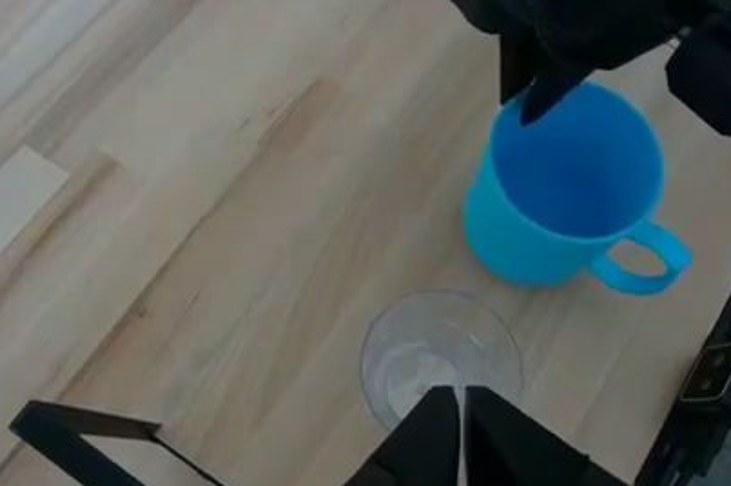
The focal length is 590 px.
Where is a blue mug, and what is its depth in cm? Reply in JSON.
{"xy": [570, 180], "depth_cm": 34.1}
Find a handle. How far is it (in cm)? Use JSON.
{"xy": [650, 236], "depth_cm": 28.9}
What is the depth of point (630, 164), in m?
0.304
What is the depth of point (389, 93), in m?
0.439
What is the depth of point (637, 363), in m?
0.405
